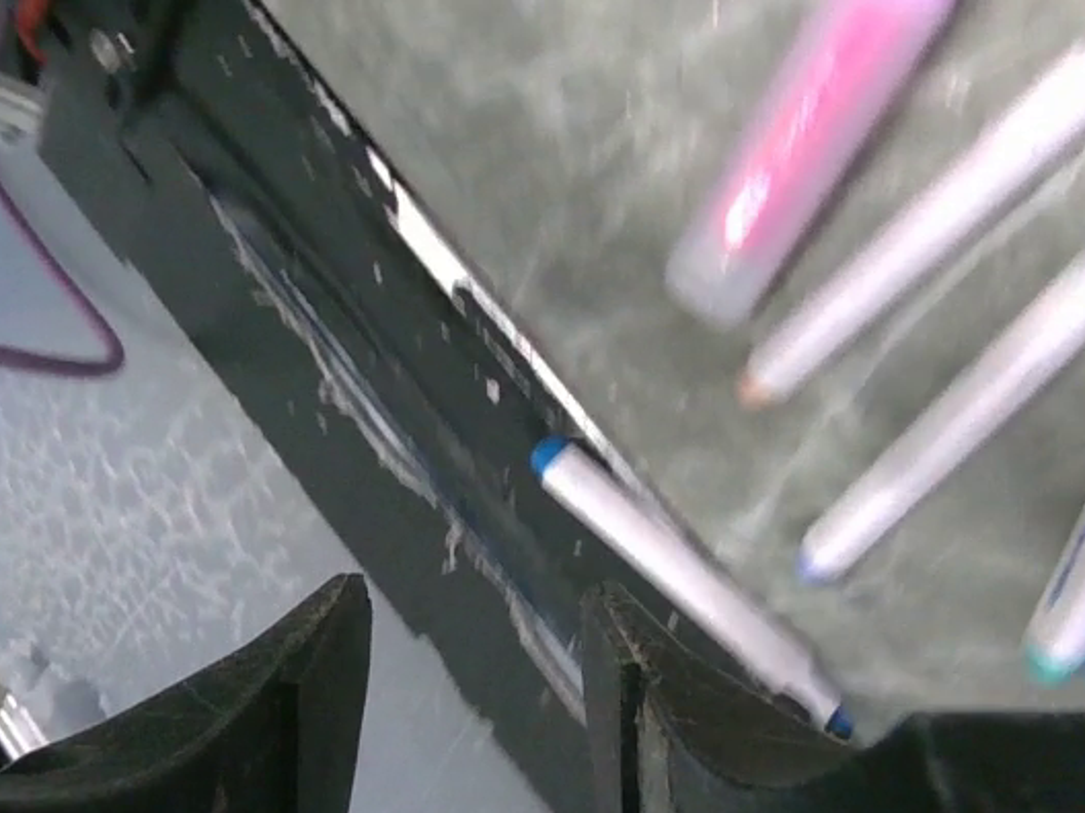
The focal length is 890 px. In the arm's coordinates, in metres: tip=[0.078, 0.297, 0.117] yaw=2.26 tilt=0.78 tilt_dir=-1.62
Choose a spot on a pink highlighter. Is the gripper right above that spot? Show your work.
Pink highlighter: pixel (862, 46)
Where the gripper would land: (736, 437)
Error right in the picture ≈ 0.024 m
Error up in the picture ≈ 0.089 m
Picture right, in the arm's axes = (cos(yaw), sin(yaw)) = (cos(2.26), sin(2.26)) = (-0.636, 0.772)
Picture up, in the arm's axes = (-sin(yaw), cos(yaw)) = (-0.772, -0.636)
Move = error right × picture right + error up × picture up = 0.024 × (-0.636, 0.772) + 0.089 × (-0.772, -0.636) = (-0.084, -0.038) m
Goal = tip + move = (0.078, 0.297) + (-0.084, -0.038) = (-0.006, 0.259) m
Length of the move = √((-0.084)² + (-0.038)²) = 0.092 m
Lined up (within 0.02 m)? 0.092 ≥ 0.02, so no
